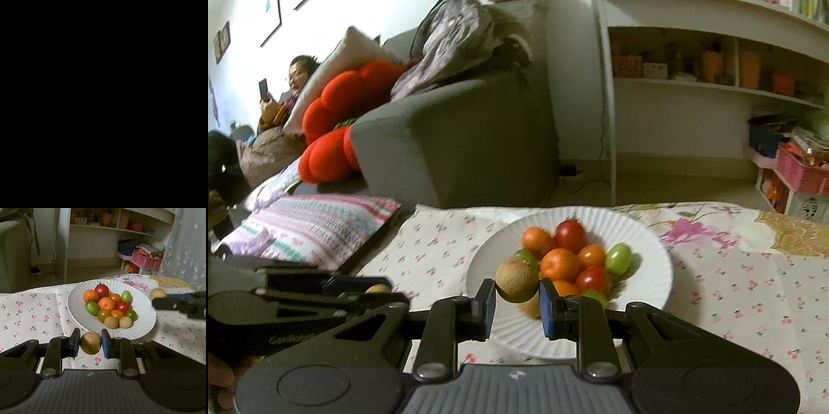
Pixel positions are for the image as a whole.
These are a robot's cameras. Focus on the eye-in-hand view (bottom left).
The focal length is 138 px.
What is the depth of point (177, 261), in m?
0.916
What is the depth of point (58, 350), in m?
0.084
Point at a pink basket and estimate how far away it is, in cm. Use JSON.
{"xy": [146, 259], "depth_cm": 109.3}
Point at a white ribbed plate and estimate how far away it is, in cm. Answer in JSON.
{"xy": [146, 316], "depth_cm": 30.6}
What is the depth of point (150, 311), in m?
0.312
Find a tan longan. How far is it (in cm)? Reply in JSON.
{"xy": [91, 343], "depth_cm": 13.4}
